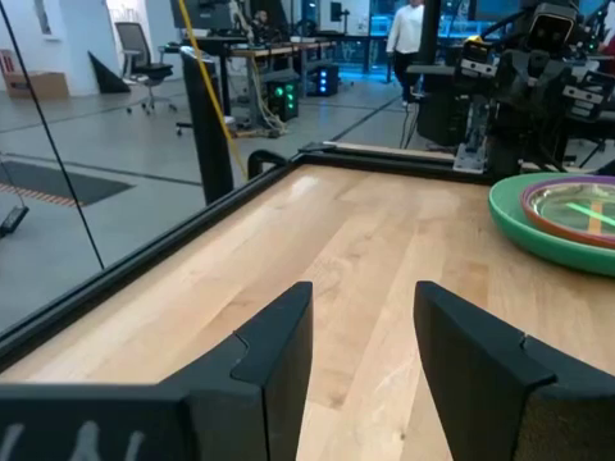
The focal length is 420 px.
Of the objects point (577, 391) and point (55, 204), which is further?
point (55, 204)

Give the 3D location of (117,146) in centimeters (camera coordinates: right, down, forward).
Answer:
(-187.3, -82.8, 417.8)

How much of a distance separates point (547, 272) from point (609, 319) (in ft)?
0.272

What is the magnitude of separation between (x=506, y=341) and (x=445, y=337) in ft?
0.048

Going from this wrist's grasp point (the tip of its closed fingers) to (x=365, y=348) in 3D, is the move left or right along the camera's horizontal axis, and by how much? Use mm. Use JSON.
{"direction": "right", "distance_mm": 33}

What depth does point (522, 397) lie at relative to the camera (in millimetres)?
57

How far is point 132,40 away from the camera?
18.242 feet

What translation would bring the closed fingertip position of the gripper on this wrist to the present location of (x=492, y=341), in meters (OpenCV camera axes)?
(0.017, -0.001, -0.038)

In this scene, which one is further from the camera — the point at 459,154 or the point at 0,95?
the point at 0,95

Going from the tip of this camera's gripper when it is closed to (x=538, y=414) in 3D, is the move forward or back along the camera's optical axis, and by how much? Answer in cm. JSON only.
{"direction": "back", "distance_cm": 5.5}

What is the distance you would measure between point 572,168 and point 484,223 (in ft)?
1.230

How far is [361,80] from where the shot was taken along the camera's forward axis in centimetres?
562.9

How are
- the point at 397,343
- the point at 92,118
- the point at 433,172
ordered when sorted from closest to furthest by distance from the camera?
the point at 397,343
the point at 433,172
the point at 92,118

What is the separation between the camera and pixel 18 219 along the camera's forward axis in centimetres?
260.8

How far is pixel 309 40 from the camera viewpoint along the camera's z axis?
495.4cm

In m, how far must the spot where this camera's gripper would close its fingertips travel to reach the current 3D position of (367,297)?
0.298

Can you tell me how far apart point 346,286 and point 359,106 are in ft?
16.978

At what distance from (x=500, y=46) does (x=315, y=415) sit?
47.6 centimetres

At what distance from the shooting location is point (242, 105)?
5.055 m

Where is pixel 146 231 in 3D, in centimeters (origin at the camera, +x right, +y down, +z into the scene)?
(-95.5, 0.4, 251.5)

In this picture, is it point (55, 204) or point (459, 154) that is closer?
point (459, 154)

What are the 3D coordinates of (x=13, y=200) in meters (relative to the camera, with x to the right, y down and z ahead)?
(-2.037, -0.209, 2.953)

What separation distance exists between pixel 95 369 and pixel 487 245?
1.406ft

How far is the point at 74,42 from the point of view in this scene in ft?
19.595

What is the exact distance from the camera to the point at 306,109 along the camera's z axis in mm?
5383

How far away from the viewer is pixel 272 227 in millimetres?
551

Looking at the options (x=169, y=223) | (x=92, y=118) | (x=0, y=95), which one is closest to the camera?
(x=169, y=223)
